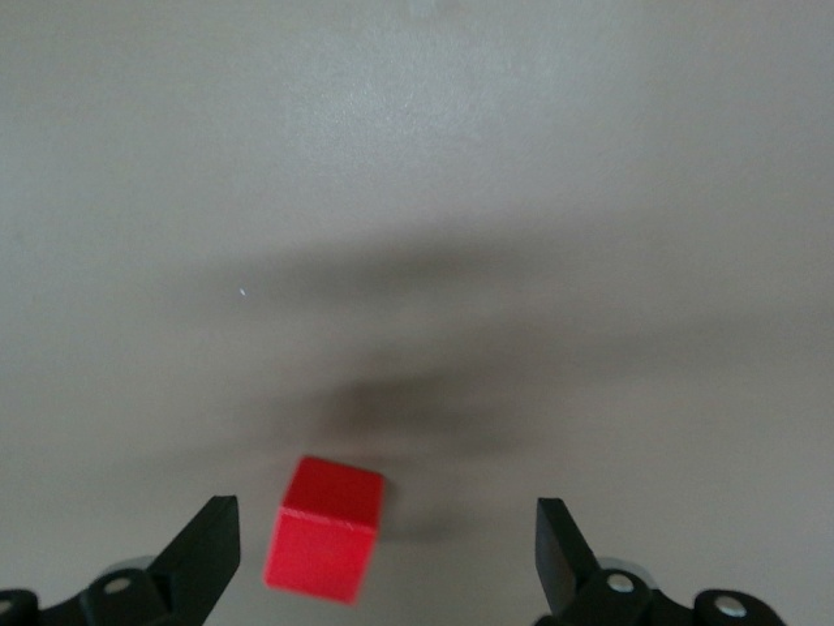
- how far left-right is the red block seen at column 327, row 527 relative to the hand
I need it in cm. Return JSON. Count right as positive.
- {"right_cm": -3.3}
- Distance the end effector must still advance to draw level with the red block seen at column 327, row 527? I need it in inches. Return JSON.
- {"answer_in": 2.6}
